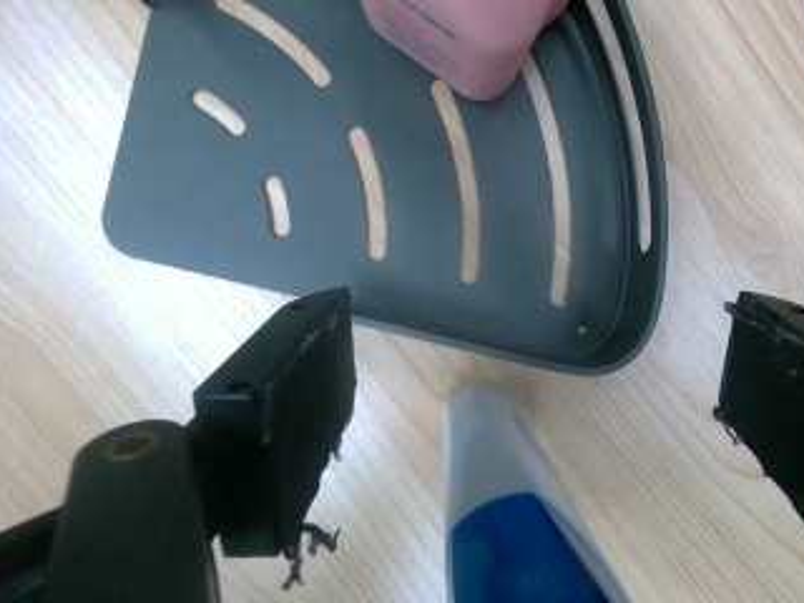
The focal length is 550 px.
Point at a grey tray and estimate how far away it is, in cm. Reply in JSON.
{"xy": [187, 219], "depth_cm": 22.6}
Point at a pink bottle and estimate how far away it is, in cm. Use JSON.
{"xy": [468, 38], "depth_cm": 16.8}
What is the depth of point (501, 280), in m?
0.239
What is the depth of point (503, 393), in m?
0.234
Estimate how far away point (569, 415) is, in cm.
24.7
